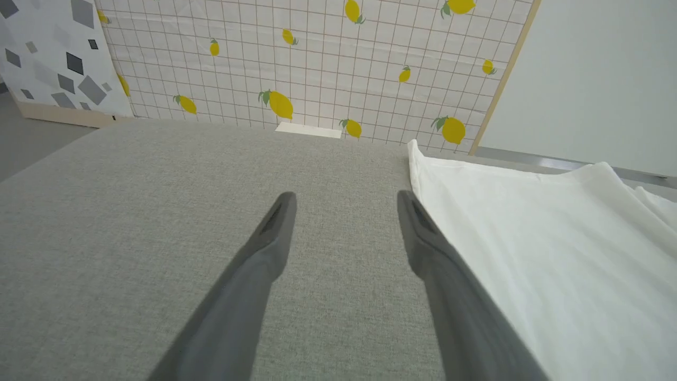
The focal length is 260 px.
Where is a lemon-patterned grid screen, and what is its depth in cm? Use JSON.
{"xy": [317, 64], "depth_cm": 80.1}
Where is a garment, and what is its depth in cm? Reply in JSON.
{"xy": [529, 243], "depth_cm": 24.3}
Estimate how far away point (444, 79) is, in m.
0.788
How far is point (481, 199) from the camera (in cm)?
29.5
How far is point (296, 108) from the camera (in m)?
0.897
